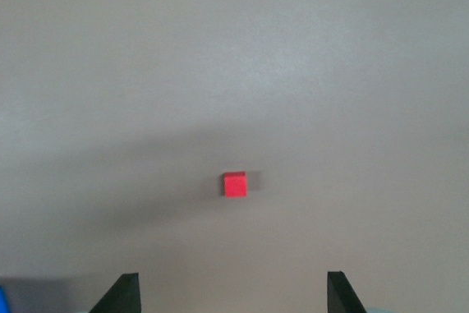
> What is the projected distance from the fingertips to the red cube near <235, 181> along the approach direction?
0.361 metres
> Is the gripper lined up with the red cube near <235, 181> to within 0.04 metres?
yes
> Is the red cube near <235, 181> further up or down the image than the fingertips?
up
